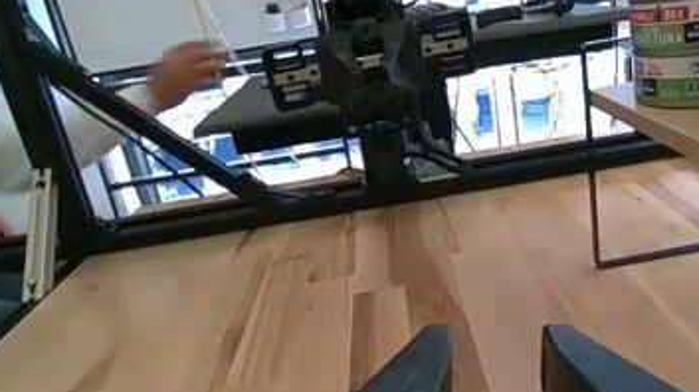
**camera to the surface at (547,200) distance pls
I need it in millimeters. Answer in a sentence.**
The distance from the camera to the surface at (547,200) is 671 millimetres.

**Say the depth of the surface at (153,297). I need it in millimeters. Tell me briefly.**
The surface at (153,297) sits 630 millimetres from the camera.

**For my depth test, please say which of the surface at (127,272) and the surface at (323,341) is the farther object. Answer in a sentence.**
Looking at the surface at (127,272) and the surface at (323,341), the one further back is the surface at (127,272).

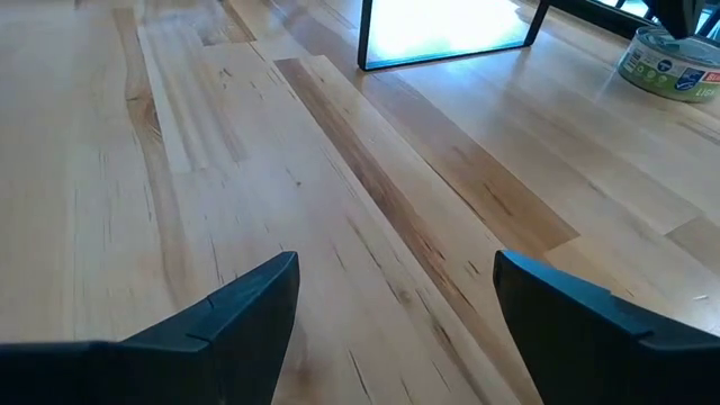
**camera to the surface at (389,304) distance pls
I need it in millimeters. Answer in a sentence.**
The distance from the camera to the surface at (389,304) is 146 millimetres.

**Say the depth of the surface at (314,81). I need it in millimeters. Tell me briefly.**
The surface at (314,81) sits 270 millimetres from the camera.

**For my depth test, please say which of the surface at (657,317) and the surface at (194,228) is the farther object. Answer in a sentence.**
Looking at the surface at (657,317) and the surface at (194,228), the one further back is the surface at (194,228).

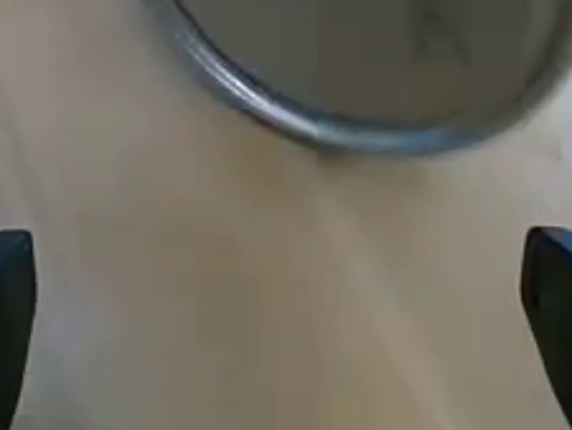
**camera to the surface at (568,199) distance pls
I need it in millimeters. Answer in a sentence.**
The distance from the camera to the surface at (568,199) is 169 millimetres.

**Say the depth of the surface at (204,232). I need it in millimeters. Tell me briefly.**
The surface at (204,232) sits 145 millimetres from the camera.

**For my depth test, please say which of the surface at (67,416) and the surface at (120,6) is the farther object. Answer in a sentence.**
Looking at the surface at (67,416) and the surface at (120,6), the one further back is the surface at (120,6).

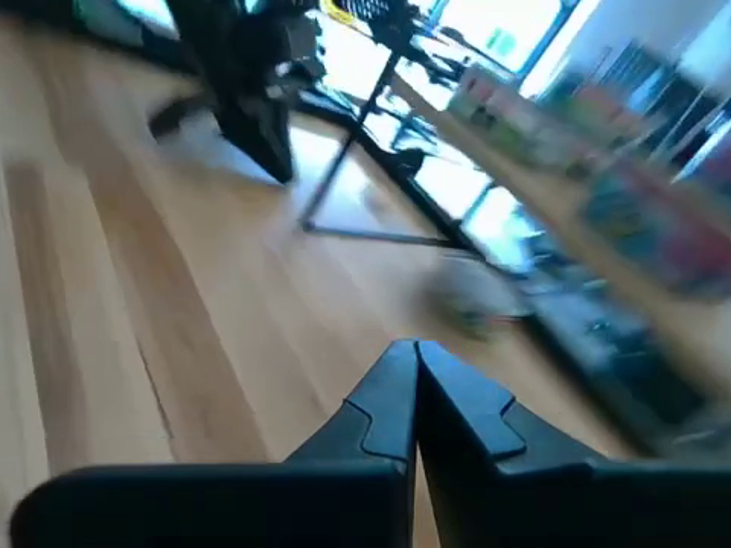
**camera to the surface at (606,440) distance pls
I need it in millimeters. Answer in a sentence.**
The distance from the camera to the surface at (606,440) is 403 millimetres.

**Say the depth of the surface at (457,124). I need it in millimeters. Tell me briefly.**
The surface at (457,124) sits 319 millimetres from the camera.

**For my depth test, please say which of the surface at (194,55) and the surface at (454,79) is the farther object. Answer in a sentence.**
Looking at the surface at (194,55) and the surface at (454,79), the one further back is the surface at (194,55).

